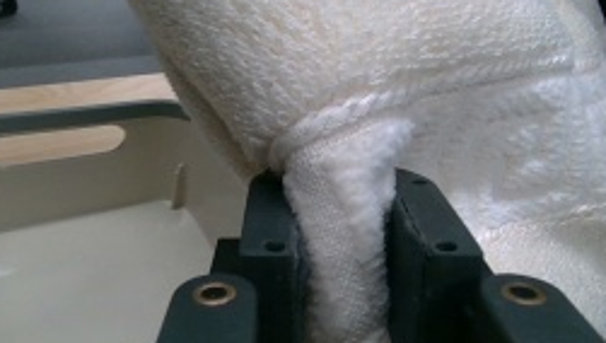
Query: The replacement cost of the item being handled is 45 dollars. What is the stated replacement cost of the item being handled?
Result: 45 dollars
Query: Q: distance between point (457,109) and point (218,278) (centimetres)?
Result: 6.4 centimetres
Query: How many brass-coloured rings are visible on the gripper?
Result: Two brass-coloured rings are visible on the gripper.
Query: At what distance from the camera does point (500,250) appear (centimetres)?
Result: 12.1 centimetres
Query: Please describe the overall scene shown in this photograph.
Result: A dark gripper holds a section of thick, off-white terry cloth between its two jaws. To the left is a pale, shallow container with a slot-shaped handle opening in its wall. A strip of light wood-like surface and a grey area are visible behind the container.
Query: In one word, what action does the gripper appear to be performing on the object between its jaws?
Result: Grasping
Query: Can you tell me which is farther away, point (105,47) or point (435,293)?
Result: point (105,47)
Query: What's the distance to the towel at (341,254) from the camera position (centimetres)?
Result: 9.0 centimetres
